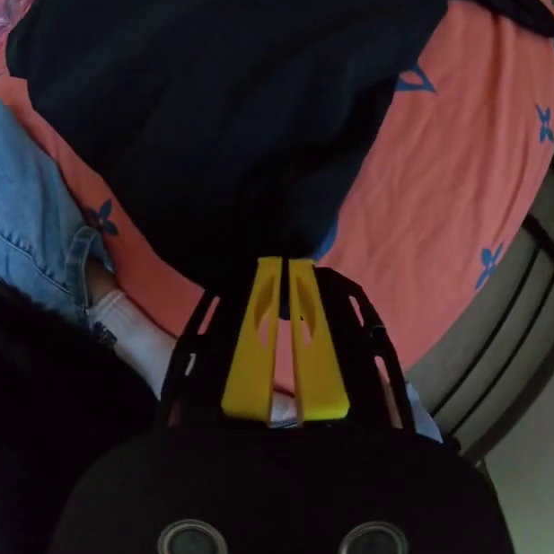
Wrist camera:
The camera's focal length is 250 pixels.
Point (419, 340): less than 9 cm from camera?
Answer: No.
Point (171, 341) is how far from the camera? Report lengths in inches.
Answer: The range from the camera to point (171, 341) is 8.9 in.
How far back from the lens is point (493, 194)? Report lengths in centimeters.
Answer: Relative to the camera, point (493, 194) sits at a depth of 15.3 cm.
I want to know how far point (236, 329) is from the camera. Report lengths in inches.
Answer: From the viewpoint of this photo, point (236, 329) is 3.2 in away.
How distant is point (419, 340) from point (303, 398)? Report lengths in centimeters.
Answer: Measured point to point, point (303, 398) and point (419, 340) are 17.0 cm apart.
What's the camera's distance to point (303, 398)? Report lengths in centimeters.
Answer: Point (303, 398) is at a depth of 6.3 cm.
